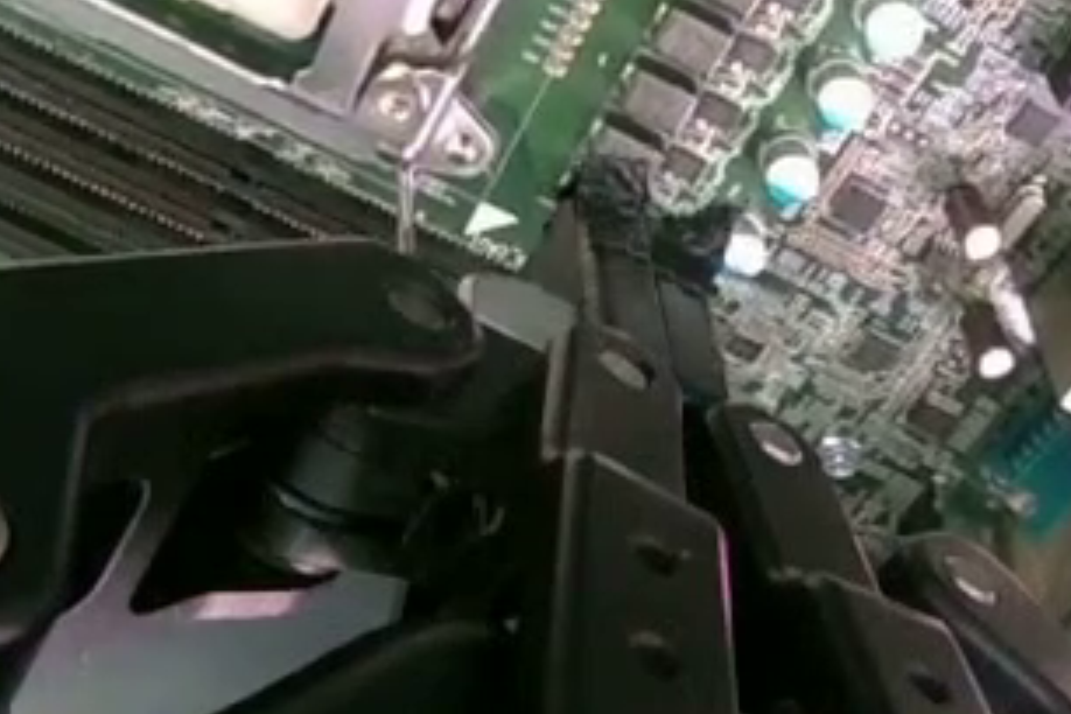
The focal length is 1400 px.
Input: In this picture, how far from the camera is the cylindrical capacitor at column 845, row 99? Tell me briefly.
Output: It's 19.7 centimeters away.
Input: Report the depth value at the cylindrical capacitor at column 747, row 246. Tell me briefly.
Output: That's 21.3 centimeters.
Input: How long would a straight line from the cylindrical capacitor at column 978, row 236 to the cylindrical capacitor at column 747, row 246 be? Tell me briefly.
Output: Approximately 3.4 centimeters.
